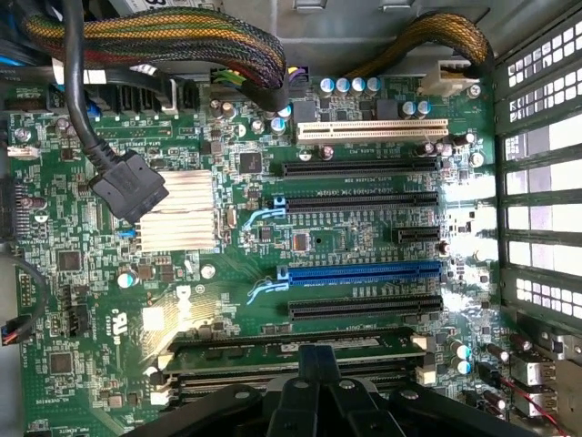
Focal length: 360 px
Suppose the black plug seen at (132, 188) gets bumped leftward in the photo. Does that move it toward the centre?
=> No
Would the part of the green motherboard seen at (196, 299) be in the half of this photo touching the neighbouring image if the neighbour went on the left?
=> Yes
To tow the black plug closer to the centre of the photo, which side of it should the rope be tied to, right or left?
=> Right
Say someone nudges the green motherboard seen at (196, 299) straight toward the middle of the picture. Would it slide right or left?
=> Right
